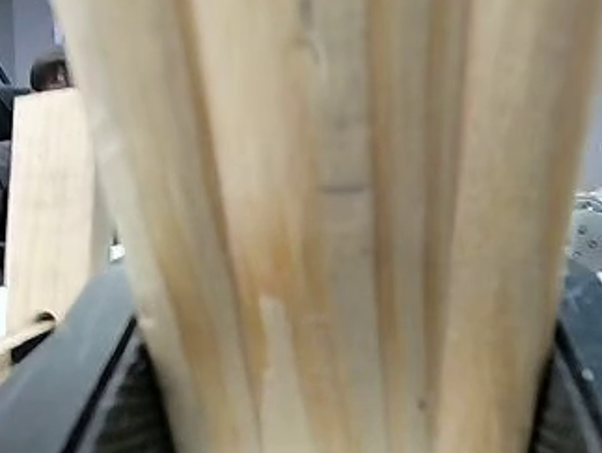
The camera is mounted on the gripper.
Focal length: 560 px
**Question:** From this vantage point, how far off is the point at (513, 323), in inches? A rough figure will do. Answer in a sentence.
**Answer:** Relative to the camera, the point at (513, 323) sits at a depth of 2 inches.

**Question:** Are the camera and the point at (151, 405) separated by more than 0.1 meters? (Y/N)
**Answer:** N.

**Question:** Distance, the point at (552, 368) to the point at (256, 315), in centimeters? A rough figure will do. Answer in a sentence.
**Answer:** The point at (552, 368) and the point at (256, 315) sit about 3 centimeters from each other.

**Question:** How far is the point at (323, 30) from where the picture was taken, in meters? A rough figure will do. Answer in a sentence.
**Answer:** Looking through the camera, the point at (323, 30) is about 0.06 meters away.

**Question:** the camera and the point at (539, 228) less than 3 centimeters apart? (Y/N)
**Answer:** N.

